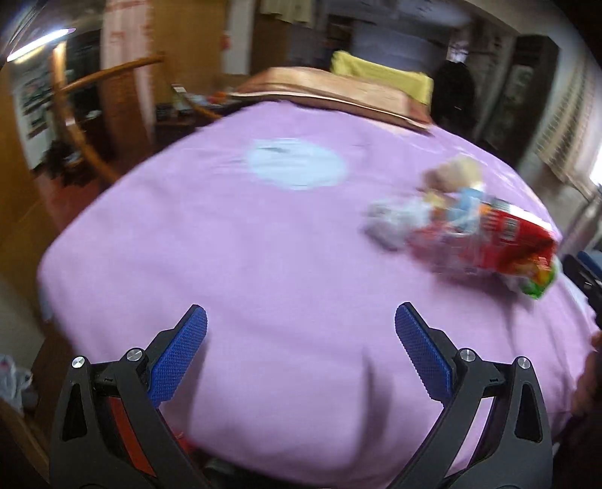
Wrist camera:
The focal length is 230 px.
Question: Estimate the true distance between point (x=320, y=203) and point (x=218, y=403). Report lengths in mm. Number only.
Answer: 230

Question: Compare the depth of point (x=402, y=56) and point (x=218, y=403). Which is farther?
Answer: point (x=402, y=56)

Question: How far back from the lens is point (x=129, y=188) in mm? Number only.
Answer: 240

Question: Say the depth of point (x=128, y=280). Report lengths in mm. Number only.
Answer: 157

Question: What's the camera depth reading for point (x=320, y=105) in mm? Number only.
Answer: 569

